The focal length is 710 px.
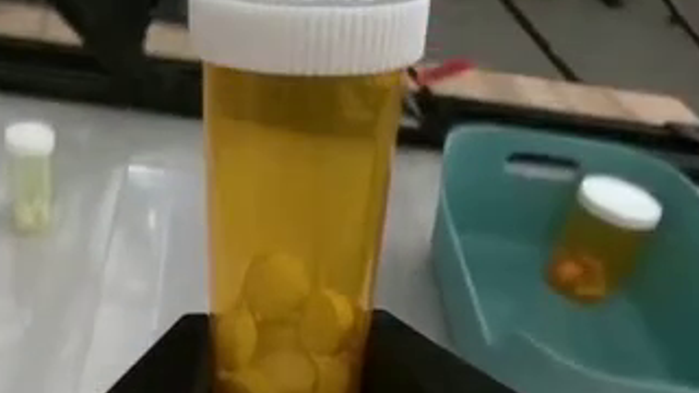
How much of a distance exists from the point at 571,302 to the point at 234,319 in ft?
1.293

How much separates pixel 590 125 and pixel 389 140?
0.610 meters

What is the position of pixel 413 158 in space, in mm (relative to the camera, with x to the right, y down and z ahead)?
(47, -29, 567)

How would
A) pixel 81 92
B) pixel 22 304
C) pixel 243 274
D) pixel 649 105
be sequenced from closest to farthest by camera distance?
1. pixel 243 274
2. pixel 22 304
3. pixel 81 92
4. pixel 649 105

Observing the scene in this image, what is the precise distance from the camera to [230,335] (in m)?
0.092

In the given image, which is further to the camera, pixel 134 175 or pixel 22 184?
pixel 134 175

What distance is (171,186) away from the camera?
0.460m

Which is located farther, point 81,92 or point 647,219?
point 81,92

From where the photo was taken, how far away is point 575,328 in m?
0.435

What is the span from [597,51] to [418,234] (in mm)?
3032

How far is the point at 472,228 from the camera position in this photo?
0.477 metres

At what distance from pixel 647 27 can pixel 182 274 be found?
3710 mm

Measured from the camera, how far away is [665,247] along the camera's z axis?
442mm

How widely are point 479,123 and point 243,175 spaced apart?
0.549 metres

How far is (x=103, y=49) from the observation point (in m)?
0.517

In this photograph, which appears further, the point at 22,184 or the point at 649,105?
the point at 649,105

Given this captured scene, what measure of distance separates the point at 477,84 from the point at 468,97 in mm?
51

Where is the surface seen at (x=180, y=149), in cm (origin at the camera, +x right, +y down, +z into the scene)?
(-12.3, -3.4, 50.2)

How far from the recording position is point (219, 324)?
9.3cm

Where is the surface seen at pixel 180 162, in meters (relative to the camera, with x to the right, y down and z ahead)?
(-0.119, -0.024, 0.488)

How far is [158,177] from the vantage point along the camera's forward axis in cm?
46.6

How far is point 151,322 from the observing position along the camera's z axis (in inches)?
14.03

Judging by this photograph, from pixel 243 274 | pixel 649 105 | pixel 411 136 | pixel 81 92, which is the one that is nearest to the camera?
pixel 243 274
